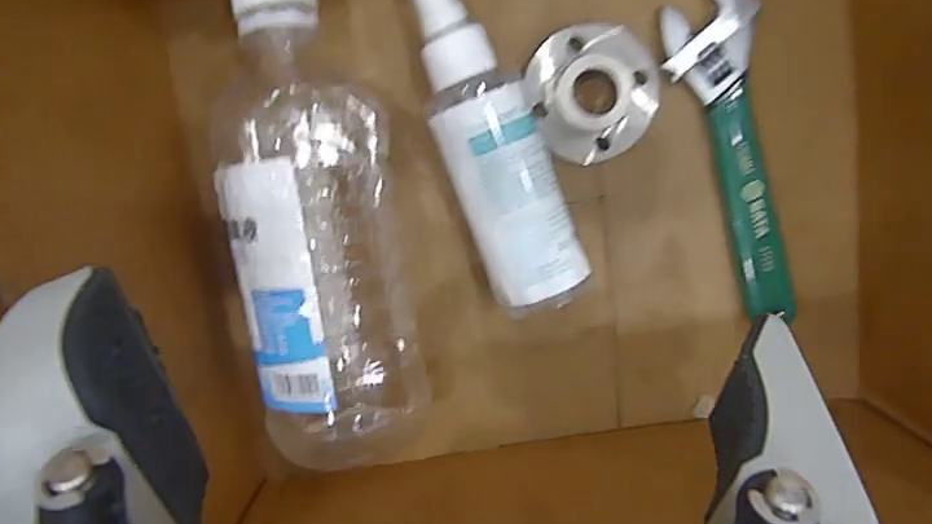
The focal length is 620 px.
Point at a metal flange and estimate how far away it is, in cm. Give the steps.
Location: (592, 92)
Edge pixels: (574, 25), (619, 154)
Size in pixels = √((619 - 574)² + (154 - 25)²) = 137 px
Physical size ≈ 5.6 cm
Depth = focal length × physical size / size in pixels = 620 × 5.6 / 137 = 25.3 cm
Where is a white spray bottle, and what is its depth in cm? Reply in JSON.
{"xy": [497, 155], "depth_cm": 23.5}
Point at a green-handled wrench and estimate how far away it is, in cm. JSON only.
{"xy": [739, 171], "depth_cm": 26.0}
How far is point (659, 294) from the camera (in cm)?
28.3
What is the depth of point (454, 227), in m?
0.275
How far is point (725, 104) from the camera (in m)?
0.255
